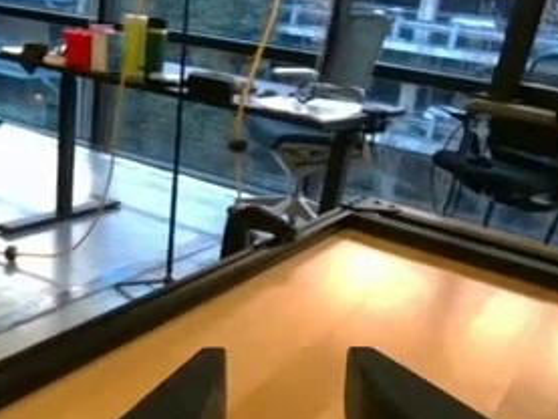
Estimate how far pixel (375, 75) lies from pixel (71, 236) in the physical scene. 1.83 meters
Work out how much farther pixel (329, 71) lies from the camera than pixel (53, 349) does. 2.90 meters
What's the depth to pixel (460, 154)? 3.14 meters
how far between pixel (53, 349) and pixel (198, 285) 0.17 meters
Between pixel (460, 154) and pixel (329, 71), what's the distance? 0.75 meters
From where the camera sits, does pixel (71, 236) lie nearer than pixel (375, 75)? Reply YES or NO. YES
